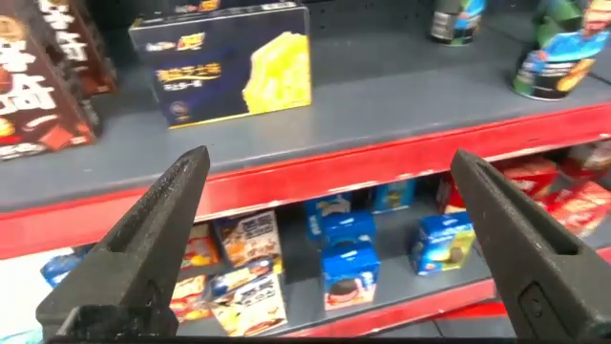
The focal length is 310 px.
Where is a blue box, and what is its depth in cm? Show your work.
Pixel: (224, 62)
Opposite edges: (152, 75), (310, 53)
Apparent size = √((310 − 152)² + (75 − 53)²) = 160 px
Physical size ≈ 15.0 cm
Depth = focal length × physical size ÷ apparent size = 310 × 15.0 ÷ 160 = 29.1 cm
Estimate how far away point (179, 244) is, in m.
0.096
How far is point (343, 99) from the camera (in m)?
0.355
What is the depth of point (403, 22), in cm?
54.2
